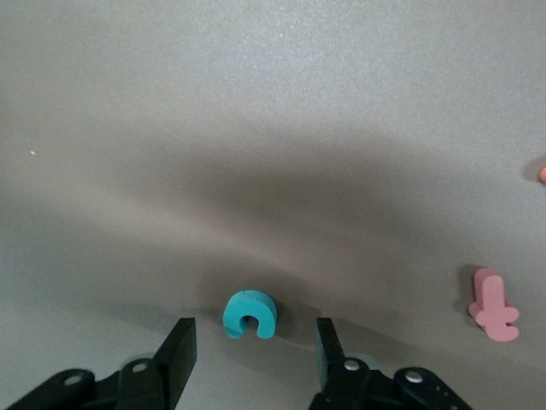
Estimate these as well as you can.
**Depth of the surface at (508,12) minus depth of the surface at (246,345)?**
-4.9 cm.

